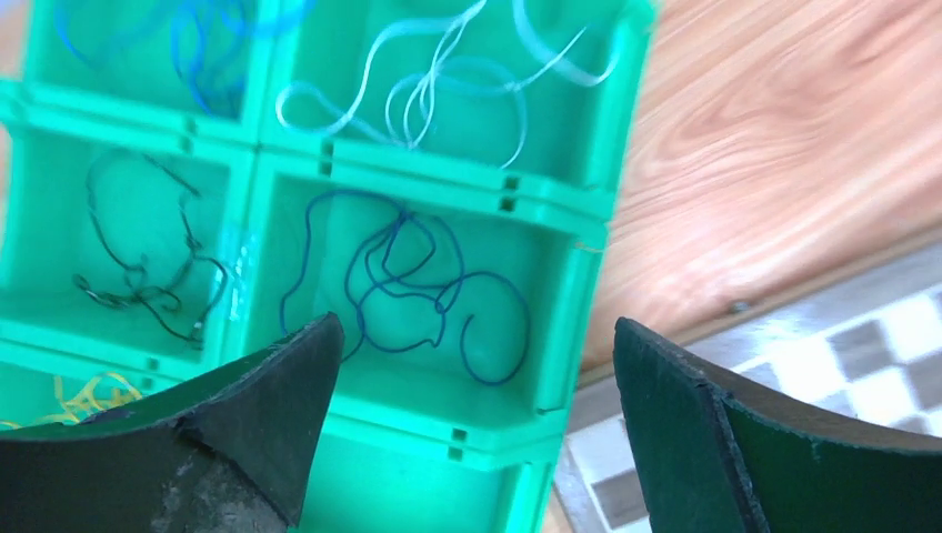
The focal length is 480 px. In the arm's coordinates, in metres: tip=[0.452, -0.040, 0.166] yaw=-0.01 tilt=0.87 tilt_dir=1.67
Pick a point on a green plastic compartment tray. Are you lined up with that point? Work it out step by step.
Green plastic compartment tray: at (53, 319)
Where the gripper would land if it went straight down: (505, 293)
Offset right in the image ≈ -0.242 m
Offset up in the image ≈ -0.016 m
Image right, in the arm's axes = (cos(yaw), sin(yaw)) = (cos(-0.01), sin(-0.01)) = (1.000, -0.010)
Image up, in the arm's axes = (-sin(yaw), cos(yaw)) = (0.010, 1.000)
Move = offset right * image right + offset up * image up = -0.242 * (1.000, -0.010) + (-0.016) * (0.010, 1.000) = (-0.242, -0.014) m
Target = tip + move = (0.452, -0.040) + (-0.242, -0.014) = (0.210, -0.054) m
Distance to move = sqrt((-0.242)^2 + (-0.014)^2) = 0.242 m
Lined up (within 0.02 m)? 0.242 >= 0.02, so no
